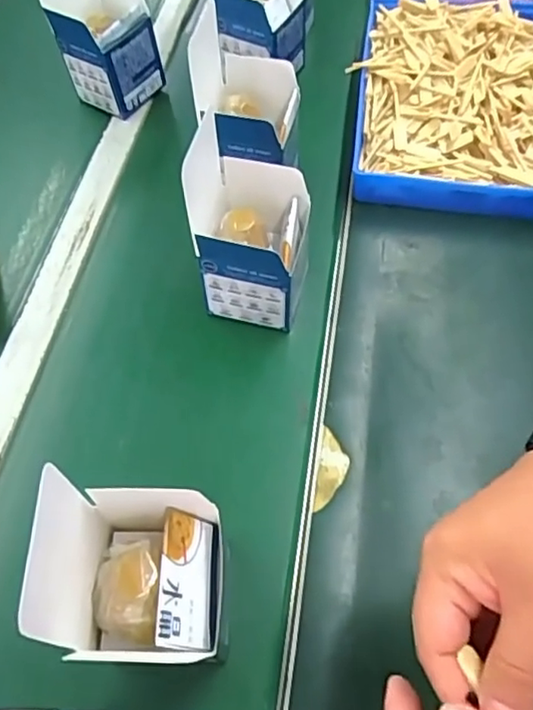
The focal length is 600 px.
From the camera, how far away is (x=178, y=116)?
734mm

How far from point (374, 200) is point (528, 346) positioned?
0.206 meters

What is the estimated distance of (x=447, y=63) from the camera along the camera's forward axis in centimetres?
65.1

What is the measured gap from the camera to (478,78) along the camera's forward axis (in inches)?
25.30

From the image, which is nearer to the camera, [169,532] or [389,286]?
[169,532]

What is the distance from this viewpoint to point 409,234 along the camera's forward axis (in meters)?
0.611

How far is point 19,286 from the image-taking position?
59.3cm

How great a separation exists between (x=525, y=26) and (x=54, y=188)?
568 mm

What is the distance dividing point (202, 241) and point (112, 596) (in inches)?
9.98

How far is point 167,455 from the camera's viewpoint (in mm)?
492

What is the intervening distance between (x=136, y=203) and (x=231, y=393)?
9.68 inches

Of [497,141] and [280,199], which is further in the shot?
[497,141]

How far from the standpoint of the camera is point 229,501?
0.476 metres

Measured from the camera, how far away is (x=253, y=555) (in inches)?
18.23

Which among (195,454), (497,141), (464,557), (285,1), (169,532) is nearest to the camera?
(464,557)

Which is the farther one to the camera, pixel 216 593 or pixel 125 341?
pixel 125 341

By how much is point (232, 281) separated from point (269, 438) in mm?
134

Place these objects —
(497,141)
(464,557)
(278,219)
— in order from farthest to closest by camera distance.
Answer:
(497,141) → (278,219) → (464,557)

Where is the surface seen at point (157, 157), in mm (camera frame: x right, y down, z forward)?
(-127, -231, 679)

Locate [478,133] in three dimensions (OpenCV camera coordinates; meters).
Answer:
(0.218, -0.229, 0.614)

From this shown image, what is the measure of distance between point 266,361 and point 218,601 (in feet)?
0.700

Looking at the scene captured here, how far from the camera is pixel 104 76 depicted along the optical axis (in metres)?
0.641

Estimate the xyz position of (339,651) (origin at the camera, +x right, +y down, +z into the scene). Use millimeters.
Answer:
(50, 205, 442)
